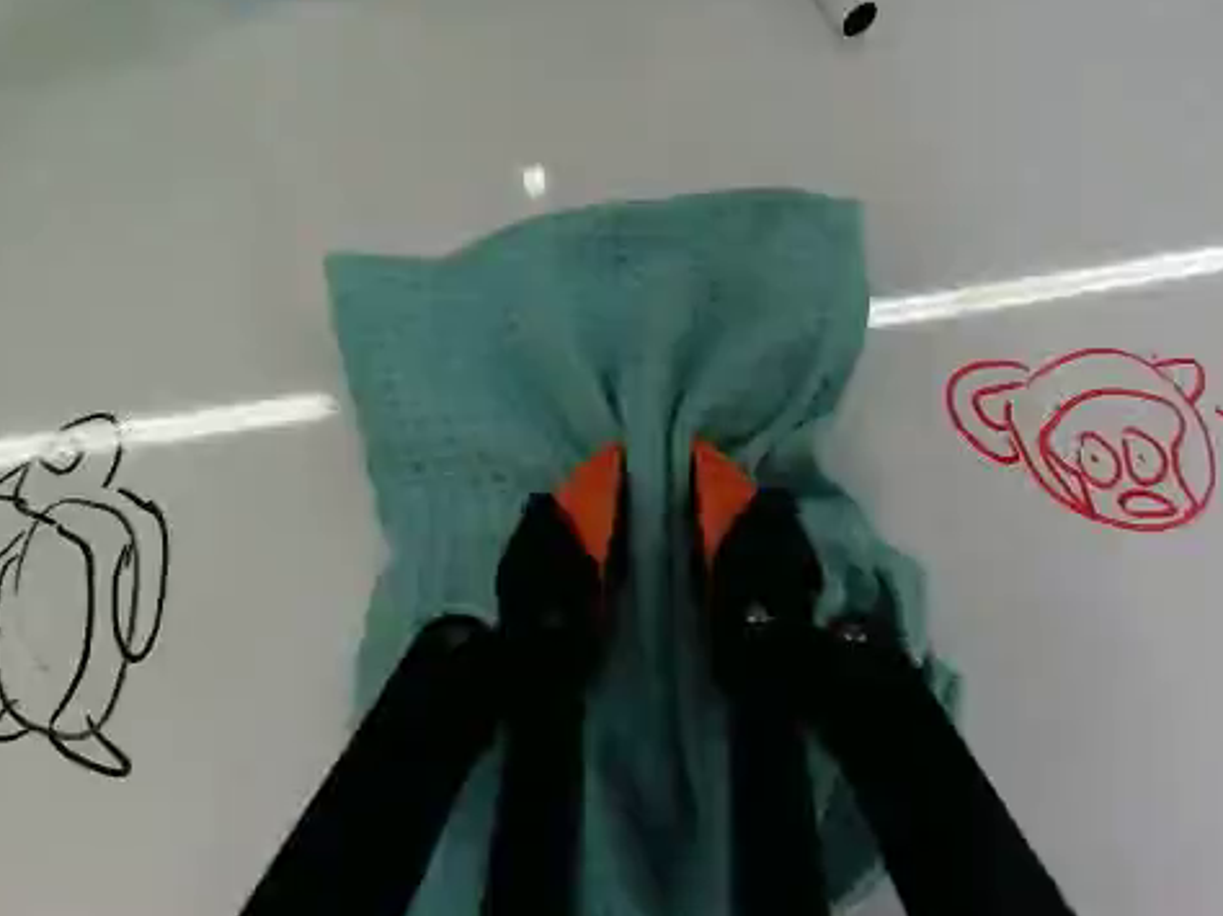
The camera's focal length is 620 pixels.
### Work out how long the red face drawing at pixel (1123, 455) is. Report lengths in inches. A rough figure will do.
Roughly 3 in.

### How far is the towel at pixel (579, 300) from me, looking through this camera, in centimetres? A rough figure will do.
Roughly 21 cm.

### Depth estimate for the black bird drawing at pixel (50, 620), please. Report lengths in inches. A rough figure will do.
Roughly 8 in.

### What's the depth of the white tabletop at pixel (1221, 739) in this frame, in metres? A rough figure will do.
Roughly 0.18 m.

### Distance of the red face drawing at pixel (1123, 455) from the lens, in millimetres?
Roughly 208 mm.

